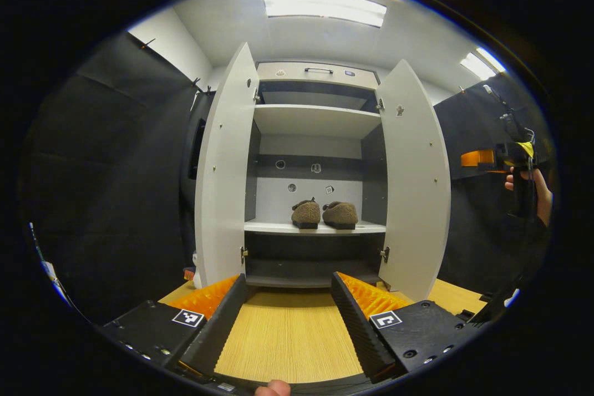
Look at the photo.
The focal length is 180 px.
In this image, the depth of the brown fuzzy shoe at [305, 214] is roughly 48.1 cm.
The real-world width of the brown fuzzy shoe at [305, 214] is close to 8.1 cm.
